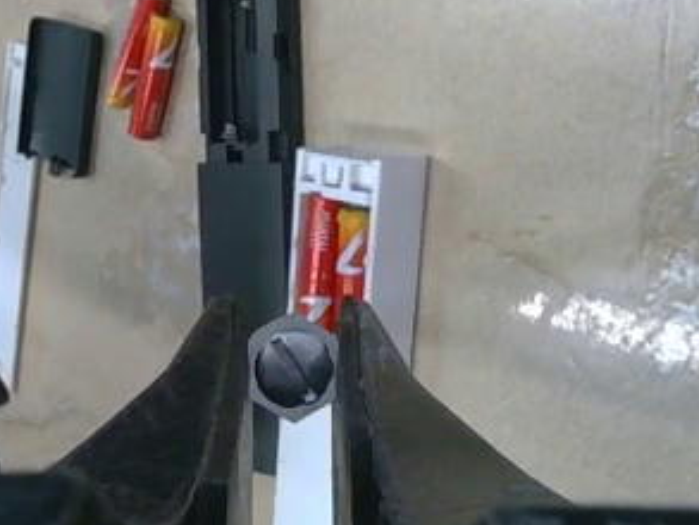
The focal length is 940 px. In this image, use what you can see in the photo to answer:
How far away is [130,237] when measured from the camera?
34.0 centimetres

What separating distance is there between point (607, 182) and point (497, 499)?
15.4cm

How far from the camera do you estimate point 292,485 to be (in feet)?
0.87

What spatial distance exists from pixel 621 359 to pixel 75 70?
0.743ft

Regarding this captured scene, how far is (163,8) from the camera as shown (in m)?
0.31

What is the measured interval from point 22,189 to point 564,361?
0.25 meters

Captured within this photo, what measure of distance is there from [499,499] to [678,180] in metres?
0.15

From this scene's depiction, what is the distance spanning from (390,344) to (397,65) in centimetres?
14.5

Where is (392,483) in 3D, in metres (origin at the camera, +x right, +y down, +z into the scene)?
(0.003, 0.018, 0.079)

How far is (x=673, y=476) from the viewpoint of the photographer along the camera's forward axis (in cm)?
21.5

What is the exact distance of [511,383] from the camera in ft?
0.79

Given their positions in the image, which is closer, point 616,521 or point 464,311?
point 616,521

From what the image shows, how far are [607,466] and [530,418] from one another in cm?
2.2

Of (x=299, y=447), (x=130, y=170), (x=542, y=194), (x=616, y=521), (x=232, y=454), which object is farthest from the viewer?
(x=130, y=170)

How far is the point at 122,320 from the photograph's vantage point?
34.9cm

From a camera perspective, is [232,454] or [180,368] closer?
[232,454]

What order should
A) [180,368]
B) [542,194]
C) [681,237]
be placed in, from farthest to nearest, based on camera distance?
[542,194], [681,237], [180,368]

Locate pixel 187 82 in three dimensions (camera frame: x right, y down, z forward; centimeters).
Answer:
(-5.4, -6.0, 31.0)

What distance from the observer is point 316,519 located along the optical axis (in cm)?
26.0

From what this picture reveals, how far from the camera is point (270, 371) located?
123 millimetres

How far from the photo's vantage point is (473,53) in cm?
23.6

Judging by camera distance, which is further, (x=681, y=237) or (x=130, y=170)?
(x=130, y=170)

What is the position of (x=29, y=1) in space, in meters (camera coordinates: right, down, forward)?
(-0.130, -0.106, 0.369)
